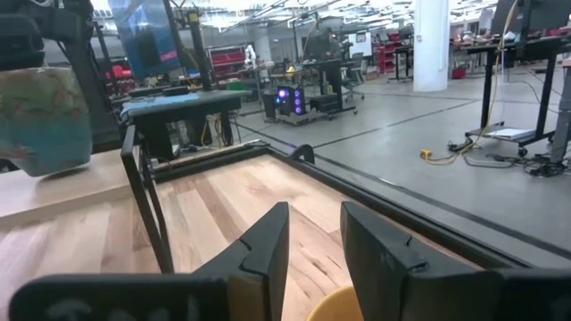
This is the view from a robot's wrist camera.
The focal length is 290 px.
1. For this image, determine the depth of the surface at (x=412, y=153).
About 262.1 centimeters
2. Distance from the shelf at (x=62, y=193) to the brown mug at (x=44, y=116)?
About 8.5 centimeters
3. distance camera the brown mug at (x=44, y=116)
About 30.0 centimeters
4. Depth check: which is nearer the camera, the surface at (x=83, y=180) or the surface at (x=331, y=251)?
The surface at (x=83, y=180)
